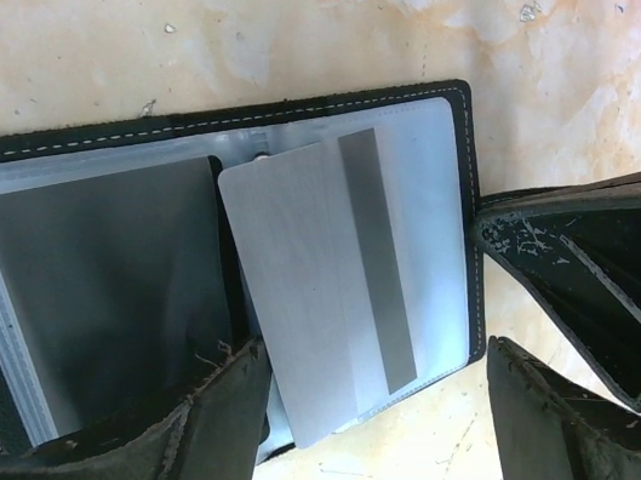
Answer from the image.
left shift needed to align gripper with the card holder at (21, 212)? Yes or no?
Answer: Yes.
